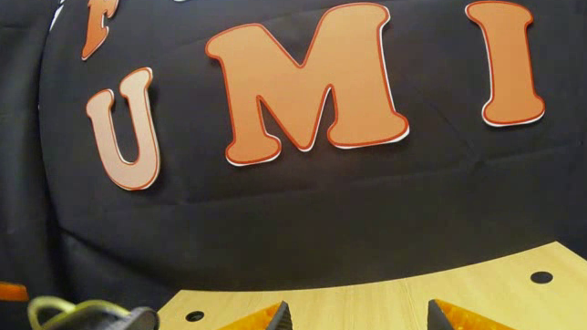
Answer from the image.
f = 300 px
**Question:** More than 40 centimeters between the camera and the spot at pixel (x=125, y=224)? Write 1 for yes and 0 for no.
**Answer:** 1

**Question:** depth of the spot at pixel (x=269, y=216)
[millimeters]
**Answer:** ~615 millimeters

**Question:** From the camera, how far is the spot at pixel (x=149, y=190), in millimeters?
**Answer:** ~656 millimeters

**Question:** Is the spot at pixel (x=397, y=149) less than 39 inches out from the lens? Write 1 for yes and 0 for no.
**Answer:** 1

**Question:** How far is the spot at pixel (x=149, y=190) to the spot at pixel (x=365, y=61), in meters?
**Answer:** ~0.584 meters

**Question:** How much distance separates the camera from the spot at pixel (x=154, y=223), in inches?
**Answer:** ~26.6 inches

